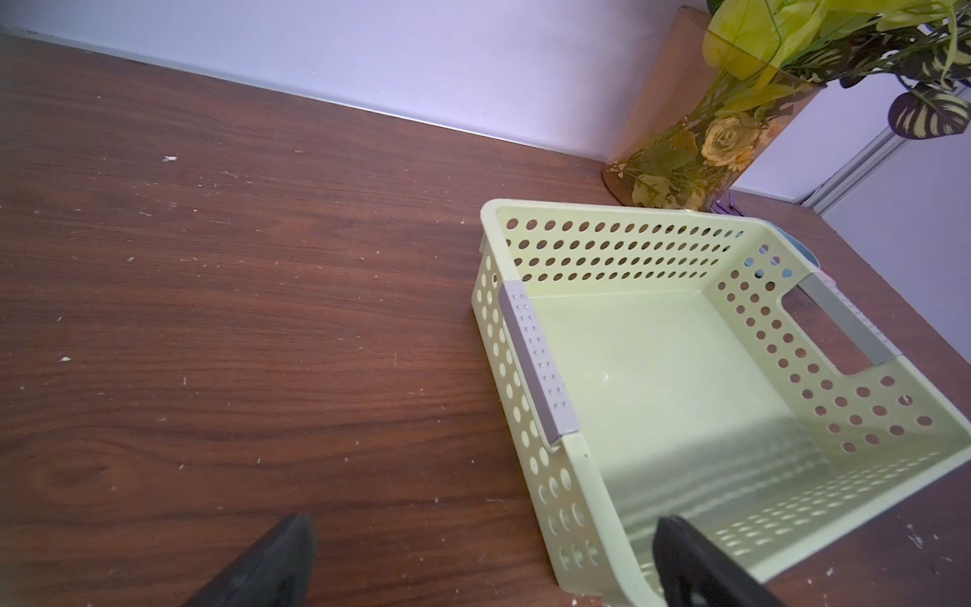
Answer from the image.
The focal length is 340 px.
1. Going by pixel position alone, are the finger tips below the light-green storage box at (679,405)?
Yes.
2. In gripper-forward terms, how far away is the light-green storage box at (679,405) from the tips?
Around 0.158 metres.
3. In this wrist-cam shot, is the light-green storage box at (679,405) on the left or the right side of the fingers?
Right.
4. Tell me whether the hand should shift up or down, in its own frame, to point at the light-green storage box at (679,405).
Down.
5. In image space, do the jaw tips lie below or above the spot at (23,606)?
Above.
